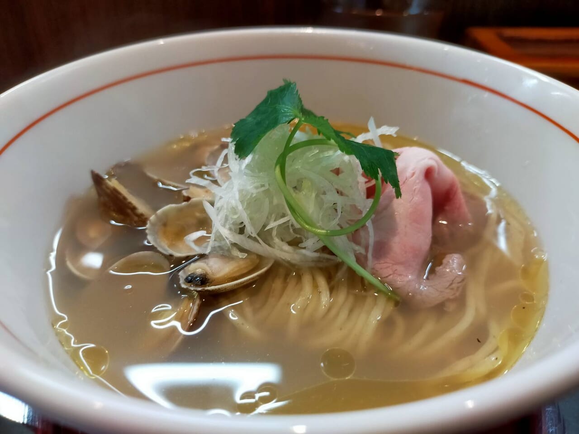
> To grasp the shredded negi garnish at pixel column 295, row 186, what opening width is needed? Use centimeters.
Maybe 6.8 centimeters.
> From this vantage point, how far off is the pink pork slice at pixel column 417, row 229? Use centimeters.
22.3 centimeters, roughly.
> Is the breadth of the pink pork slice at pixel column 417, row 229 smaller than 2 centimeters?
nope
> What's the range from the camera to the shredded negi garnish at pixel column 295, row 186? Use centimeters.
Looks like 21.6 centimeters.
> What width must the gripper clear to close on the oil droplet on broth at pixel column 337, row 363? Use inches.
Around 0.4 inches across.
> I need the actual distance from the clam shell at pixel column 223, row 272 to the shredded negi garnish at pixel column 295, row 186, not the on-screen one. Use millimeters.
Approximately 36 millimeters.
